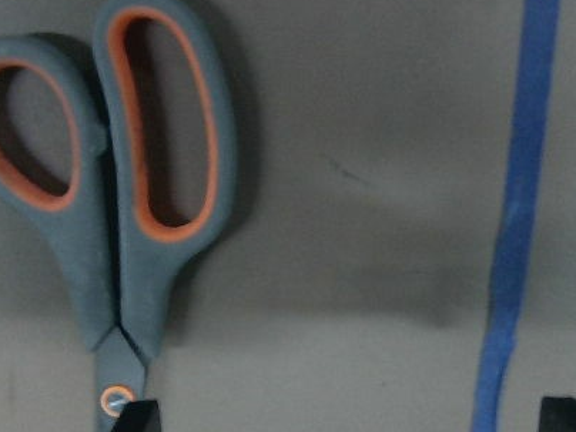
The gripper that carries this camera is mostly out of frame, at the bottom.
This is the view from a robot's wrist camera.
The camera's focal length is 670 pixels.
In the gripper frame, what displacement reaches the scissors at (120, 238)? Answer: 6.9cm left, 3.2cm up and 5.3cm forward.
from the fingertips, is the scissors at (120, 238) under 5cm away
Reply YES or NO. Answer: NO.
